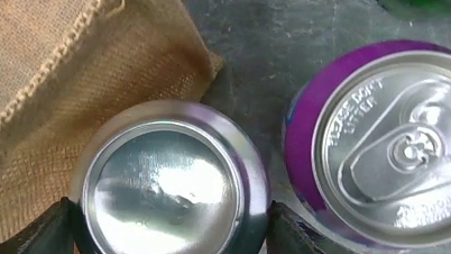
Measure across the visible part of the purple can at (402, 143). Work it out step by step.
Physical size ≈ 5.8 cm
Edges: (402, 41), (402, 247)
Size in pixels = 247 - 41 = 206 px
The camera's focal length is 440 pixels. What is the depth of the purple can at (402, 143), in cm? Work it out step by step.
Depth = focal length * physical size / size in pixels = 440 * 5.8 / 206 = 12.4 cm
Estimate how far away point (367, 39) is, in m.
0.22
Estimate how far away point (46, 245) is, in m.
0.11
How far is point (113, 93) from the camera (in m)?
0.14
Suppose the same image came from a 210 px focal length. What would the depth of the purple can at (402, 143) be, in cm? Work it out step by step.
Depth = focal length * physical size / size in pixels = 210 * 5.8 / 206 = 5.9 cm
